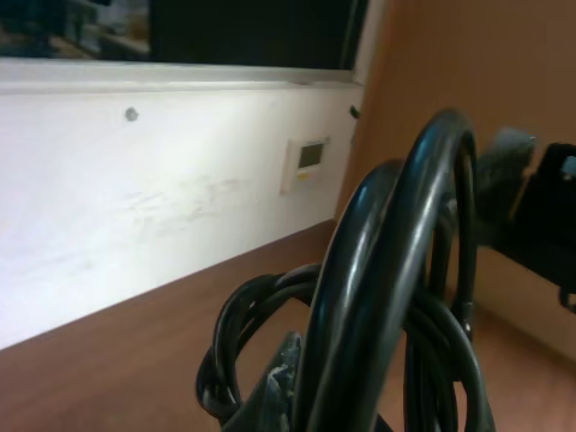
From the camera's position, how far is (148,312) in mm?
695

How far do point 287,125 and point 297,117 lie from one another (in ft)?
0.10

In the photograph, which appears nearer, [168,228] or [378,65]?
[168,228]

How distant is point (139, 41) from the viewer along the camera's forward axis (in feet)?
1.92

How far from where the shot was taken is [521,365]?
2.316ft

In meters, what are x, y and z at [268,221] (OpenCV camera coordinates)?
(-0.043, 0.012, 0.905)

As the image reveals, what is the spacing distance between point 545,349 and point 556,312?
0.262 feet

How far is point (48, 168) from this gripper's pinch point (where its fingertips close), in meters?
0.54

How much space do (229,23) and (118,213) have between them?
36.7 cm

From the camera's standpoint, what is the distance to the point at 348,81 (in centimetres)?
92.8

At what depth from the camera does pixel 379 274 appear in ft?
0.20

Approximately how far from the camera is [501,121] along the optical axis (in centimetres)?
75.4

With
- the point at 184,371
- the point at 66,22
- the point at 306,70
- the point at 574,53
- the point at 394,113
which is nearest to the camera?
the point at 66,22

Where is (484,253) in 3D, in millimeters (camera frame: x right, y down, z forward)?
(436, 84, 832)

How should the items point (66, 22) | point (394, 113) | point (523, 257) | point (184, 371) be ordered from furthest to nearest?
point (394, 113)
point (184, 371)
point (66, 22)
point (523, 257)

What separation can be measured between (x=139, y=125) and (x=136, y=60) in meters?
0.10

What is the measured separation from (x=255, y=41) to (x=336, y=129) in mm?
298

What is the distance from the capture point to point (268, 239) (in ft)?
3.07

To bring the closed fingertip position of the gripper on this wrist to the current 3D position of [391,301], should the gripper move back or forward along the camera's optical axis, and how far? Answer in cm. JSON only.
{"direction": "back", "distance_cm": 3.7}

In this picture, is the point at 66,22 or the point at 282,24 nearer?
the point at 66,22

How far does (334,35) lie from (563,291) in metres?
0.81

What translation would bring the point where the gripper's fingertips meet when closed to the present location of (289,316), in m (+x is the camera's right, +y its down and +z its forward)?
(-0.002, 0.155, 0.643)

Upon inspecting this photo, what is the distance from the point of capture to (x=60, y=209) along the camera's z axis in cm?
56.1

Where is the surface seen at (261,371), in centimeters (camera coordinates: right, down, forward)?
(-4.2, 24.6, 61.9)

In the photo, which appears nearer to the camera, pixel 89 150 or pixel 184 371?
pixel 89 150

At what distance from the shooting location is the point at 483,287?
848 millimetres

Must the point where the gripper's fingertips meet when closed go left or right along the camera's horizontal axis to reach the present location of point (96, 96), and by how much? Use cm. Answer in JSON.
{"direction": "left", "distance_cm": 25.6}
